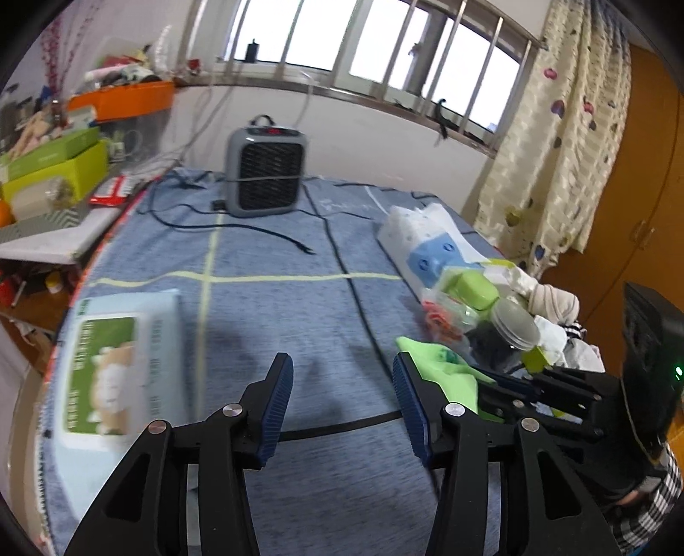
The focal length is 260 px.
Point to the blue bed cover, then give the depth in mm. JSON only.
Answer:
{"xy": [278, 308], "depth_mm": 247}

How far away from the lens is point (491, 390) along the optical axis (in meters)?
0.141

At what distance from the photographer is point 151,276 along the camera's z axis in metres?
0.223

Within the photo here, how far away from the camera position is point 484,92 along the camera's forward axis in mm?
575

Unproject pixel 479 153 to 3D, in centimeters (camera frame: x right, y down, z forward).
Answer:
(45.2, -45.0, 69.2)

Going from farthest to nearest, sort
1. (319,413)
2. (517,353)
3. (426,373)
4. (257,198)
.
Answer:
(257,198)
(517,353)
(319,413)
(426,373)

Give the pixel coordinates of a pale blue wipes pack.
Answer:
(115, 355)

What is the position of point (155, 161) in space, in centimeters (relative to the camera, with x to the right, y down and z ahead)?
(-45.8, -32.0, 47.2)

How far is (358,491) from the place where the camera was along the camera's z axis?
0.140m

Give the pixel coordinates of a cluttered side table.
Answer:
(51, 240)

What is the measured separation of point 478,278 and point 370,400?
7.40 inches

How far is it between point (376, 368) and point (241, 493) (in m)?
0.185

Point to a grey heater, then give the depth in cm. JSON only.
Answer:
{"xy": [265, 171], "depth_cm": 32.1}

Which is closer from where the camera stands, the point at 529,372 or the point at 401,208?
the point at 529,372

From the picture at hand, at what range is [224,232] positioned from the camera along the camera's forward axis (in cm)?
30.7

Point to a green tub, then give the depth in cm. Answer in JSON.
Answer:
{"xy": [470, 291], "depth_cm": 26.4}

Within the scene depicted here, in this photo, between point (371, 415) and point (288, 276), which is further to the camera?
point (288, 276)

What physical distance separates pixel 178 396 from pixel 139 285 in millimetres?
158

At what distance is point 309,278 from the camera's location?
0.951 feet

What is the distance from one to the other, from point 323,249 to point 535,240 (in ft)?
2.233

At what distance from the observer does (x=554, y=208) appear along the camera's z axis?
55.5cm

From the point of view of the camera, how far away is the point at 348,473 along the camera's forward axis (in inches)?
5.86

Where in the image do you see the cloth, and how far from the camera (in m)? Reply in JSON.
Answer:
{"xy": [445, 364], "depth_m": 0.164}
